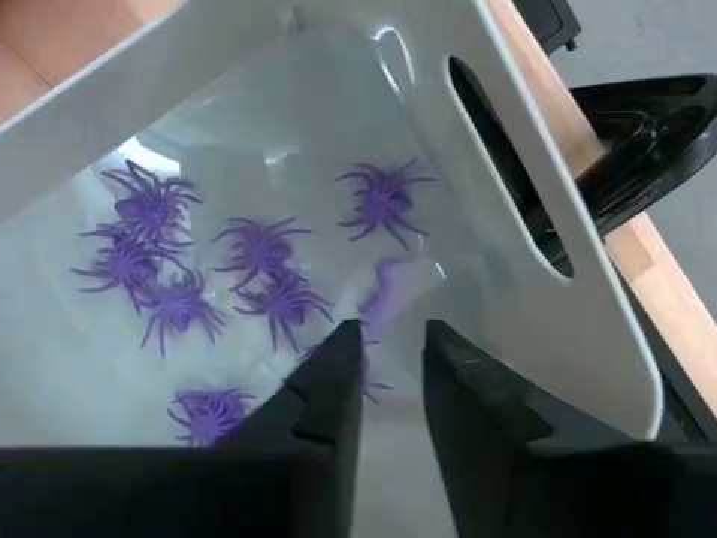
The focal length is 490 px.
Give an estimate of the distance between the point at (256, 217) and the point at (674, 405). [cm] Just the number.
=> 17.1
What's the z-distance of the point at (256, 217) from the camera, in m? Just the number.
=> 0.163
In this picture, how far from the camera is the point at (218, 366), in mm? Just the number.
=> 176
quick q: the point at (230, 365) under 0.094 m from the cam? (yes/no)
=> no
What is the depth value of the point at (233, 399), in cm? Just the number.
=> 17.9
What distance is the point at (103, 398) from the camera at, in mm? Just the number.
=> 176
